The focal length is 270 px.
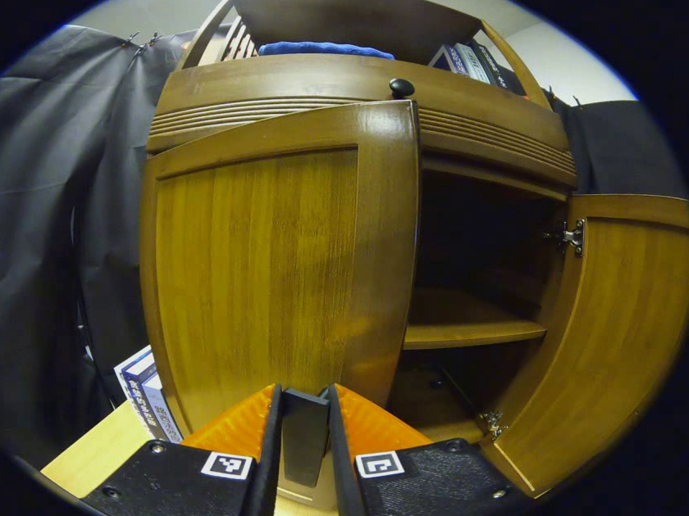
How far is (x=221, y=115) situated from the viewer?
8.13 inches

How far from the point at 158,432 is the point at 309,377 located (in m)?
0.401

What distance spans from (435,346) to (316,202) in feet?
0.750

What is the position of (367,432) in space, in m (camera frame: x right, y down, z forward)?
(0.012, 0.079, 0.084)

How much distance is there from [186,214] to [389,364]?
0.203 metres

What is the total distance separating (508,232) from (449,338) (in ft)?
0.890

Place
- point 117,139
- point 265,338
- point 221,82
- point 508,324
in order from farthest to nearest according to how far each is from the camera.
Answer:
point 117,139 → point 508,324 → point 221,82 → point 265,338

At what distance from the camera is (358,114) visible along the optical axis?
0.429 feet

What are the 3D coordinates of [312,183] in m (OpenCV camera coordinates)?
(-0.018, -0.051, 0.151)

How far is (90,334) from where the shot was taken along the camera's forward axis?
0.409 metres

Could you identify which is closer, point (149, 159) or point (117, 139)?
point (149, 159)

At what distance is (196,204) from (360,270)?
14.7cm

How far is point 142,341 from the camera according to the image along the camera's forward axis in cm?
52.3

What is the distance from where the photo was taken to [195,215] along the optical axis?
187 mm

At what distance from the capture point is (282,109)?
0.211 m

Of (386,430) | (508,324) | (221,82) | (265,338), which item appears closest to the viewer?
(386,430)

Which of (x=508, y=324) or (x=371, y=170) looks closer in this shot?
(x=371, y=170)

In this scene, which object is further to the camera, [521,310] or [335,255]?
[521,310]

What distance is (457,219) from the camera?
543 mm

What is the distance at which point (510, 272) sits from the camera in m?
0.398

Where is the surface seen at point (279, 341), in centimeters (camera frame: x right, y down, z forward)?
(-4.4, 6.6, 16.8)

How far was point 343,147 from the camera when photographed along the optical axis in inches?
5.46

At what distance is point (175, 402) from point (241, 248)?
0.268 meters
